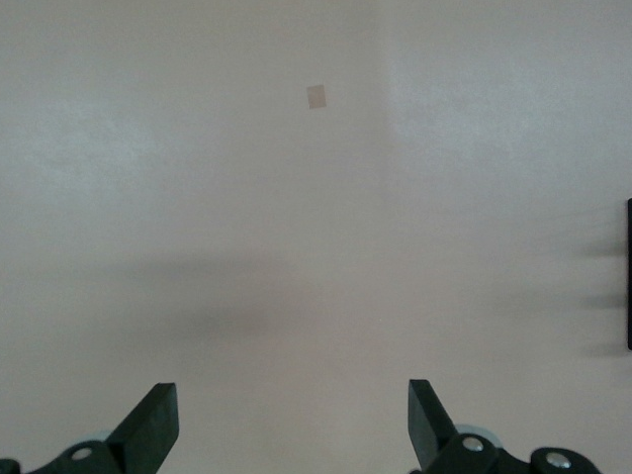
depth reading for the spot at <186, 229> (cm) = 57.3
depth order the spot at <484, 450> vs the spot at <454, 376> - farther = spot at <454, 376>
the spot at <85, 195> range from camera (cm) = 57.3
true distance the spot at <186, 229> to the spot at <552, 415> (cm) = 61.8
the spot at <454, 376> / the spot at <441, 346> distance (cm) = 5.3
